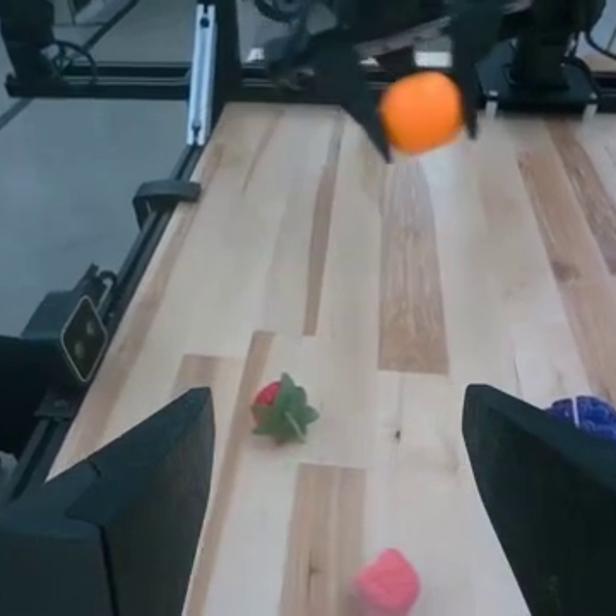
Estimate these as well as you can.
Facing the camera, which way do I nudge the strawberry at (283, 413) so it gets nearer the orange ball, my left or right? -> Left
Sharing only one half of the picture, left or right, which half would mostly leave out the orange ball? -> Left
